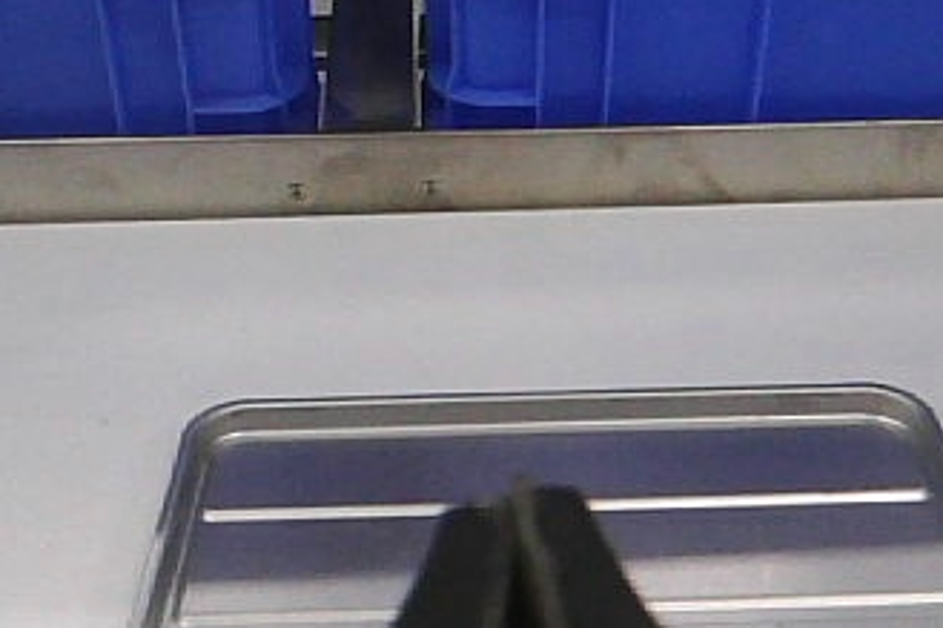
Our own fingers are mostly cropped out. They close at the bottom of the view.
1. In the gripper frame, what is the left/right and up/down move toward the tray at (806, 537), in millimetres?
Right 87 millimetres / down 159 millimetres
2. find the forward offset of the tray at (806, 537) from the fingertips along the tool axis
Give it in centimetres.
25.3 centimetres
